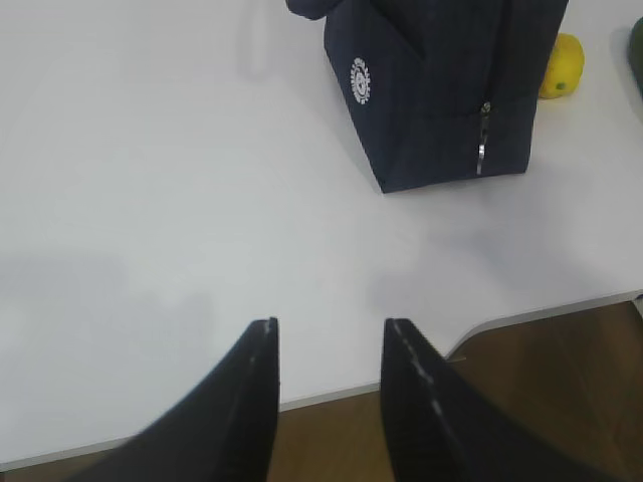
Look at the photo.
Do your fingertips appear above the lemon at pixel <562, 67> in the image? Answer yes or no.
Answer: No.
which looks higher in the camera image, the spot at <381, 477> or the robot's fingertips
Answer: In the camera image, the robot's fingertips appear higher than the spot at <381, 477>.
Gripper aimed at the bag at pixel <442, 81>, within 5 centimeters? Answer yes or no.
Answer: No.
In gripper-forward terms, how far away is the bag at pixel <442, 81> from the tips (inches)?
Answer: It's 9.2 inches.
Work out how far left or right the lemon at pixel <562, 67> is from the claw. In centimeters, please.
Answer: Looks like 21.3 centimeters to the right.
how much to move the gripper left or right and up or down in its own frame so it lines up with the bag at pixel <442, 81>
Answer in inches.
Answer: The gripper should go 2.9 inches to the right and 1.8 inches up.
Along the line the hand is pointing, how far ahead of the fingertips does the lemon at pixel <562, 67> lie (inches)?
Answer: It's 14.8 inches.
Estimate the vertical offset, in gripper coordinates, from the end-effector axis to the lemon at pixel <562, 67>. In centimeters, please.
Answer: Move 4.6 centimeters up.
